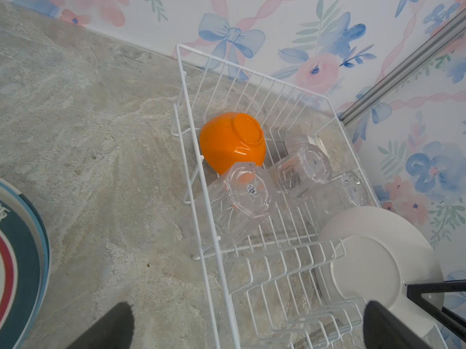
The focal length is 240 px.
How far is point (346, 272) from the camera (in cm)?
37.3
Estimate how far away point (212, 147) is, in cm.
35.4
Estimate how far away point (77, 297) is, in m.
0.233
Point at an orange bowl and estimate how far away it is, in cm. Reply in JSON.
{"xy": [231, 135], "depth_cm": 35.1}
